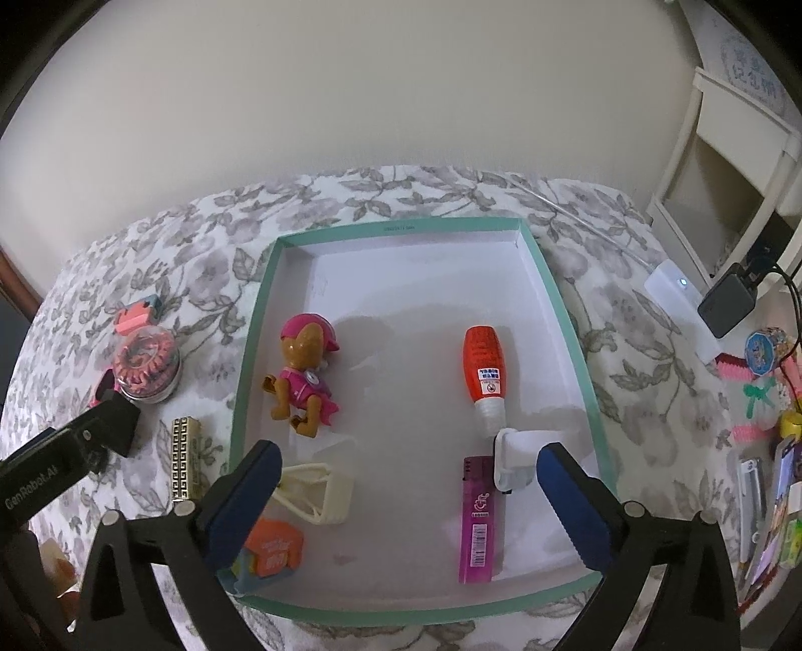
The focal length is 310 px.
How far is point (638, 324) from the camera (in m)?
0.231
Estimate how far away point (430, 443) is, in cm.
19.0
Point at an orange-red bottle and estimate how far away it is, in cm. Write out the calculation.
Position in the image: (482, 358)
Opposite edges: (466, 384), (506, 377)
Span in pixels = √((506 − 466)² + (384 − 377)²) = 41 px
Actual span ≈ 2.6 cm
Distance = focal length × actual span / span in pixels = 310 × 2.6 / 41 = 19.7 cm
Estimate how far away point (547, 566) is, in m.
0.145
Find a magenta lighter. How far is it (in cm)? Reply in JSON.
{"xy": [477, 468], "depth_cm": 17.1}
